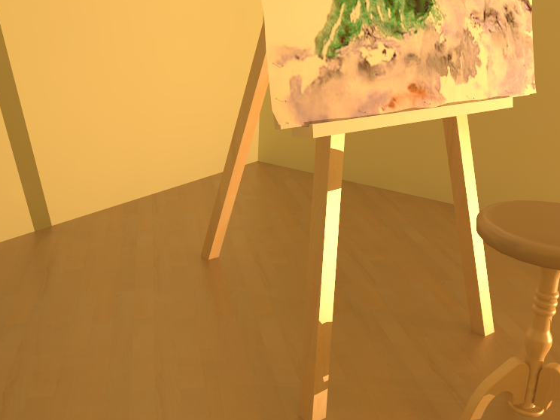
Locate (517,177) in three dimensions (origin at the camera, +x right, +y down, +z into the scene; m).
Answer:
(1.12, -0.16, 3.19)

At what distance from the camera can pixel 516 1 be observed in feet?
6.49

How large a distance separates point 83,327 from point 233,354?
0.48 meters

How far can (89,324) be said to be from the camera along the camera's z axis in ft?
6.77

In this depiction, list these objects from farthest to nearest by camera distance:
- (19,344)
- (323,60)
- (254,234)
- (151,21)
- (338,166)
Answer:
(151,21)
(254,234)
(19,344)
(338,166)
(323,60)

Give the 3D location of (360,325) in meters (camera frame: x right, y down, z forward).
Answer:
(0.26, 0.37, 2.15)

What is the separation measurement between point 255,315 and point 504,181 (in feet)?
5.35

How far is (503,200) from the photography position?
10.7 ft

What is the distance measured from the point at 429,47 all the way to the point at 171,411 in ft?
3.72

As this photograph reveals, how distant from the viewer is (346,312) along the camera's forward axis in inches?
87.8

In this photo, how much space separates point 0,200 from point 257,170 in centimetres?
158

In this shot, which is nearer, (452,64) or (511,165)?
(452,64)

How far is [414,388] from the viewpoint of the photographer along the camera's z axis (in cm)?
183

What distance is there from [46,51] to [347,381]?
176 centimetres

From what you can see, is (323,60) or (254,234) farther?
(254,234)

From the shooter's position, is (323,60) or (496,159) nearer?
(323,60)

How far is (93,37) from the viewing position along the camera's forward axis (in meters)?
2.81

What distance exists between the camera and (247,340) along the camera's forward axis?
2.02 metres

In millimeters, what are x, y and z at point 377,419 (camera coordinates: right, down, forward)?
(243, 525, 1695)

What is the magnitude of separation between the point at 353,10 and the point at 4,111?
1583mm

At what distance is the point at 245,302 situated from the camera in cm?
226

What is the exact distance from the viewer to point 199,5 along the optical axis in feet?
10.8

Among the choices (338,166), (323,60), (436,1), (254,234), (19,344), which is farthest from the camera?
(254,234)
